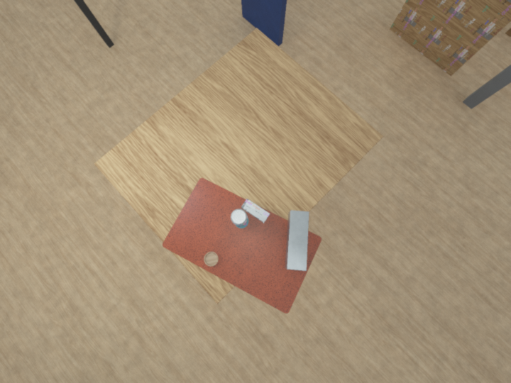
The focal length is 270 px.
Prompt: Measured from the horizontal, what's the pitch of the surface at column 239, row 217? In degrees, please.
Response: 0°

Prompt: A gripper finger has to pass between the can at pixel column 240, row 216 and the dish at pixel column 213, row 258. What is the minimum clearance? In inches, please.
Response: 4.8 inches

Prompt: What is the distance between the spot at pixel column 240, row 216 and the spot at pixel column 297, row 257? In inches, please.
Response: 9.3 inches

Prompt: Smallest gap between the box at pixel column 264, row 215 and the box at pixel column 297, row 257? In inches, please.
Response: 2.7 inches

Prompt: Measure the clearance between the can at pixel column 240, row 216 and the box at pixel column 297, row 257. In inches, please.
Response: 5.7 inches

